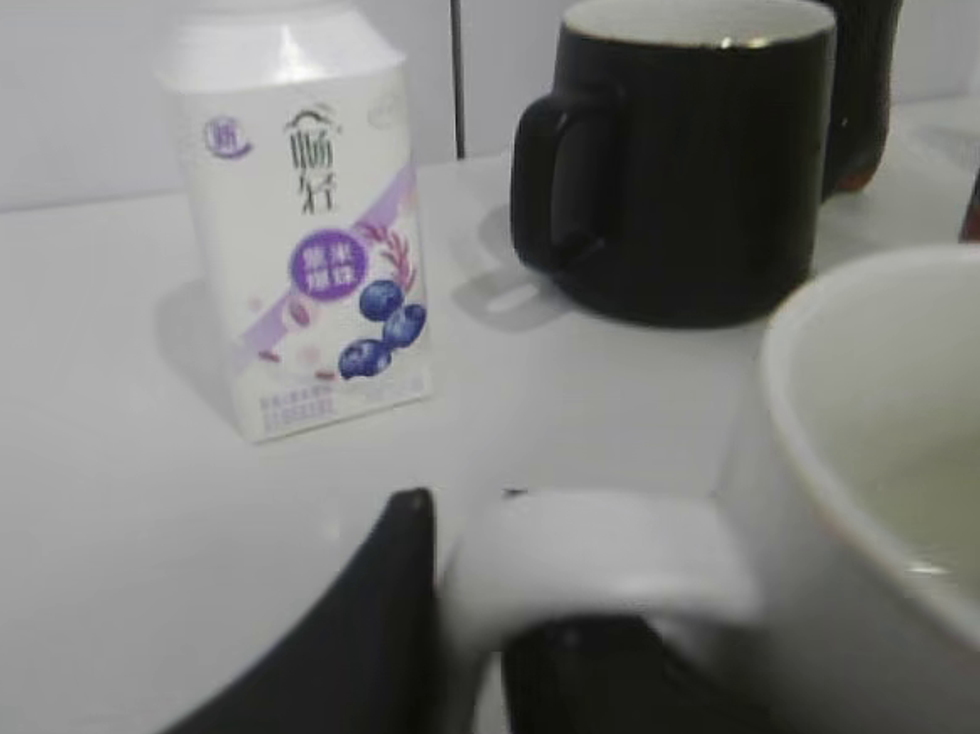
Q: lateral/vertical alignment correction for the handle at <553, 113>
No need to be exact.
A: Right 3 centimeters, up 5 centimeters
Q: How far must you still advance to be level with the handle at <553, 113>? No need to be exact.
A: Approximately 13 centimeters
